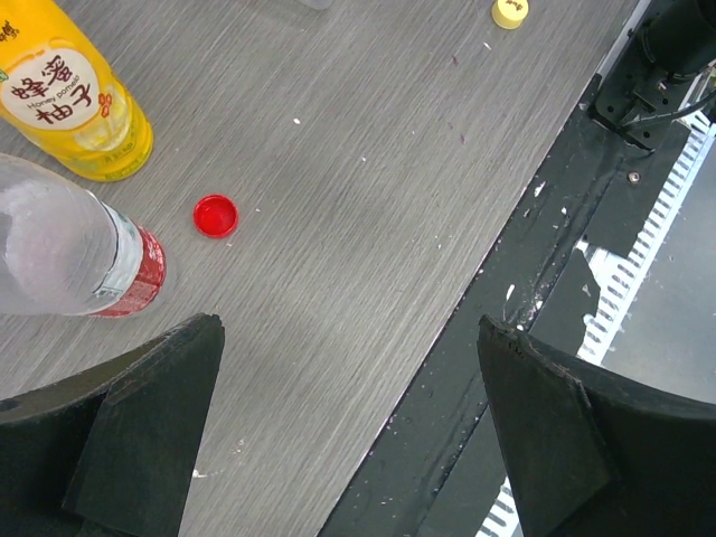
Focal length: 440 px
Q1. If the gripper were directly over the juice bottle @ [63, 97] but should be over the red cap @ [215, 212], which way should it shift to correct the error, left or right?
A1. right

Q2. With the camera turned upside down around its lens axis, which side of the red cap @ [215, 212] would the yellow cap @ [506, 16] be on, left or right?
A2. left

Q3. If the juice bottle @ [63, 97] tows the yellow cap @ [506, 16] behind it, which way is the pair heading in the image, right or left?
A3. left

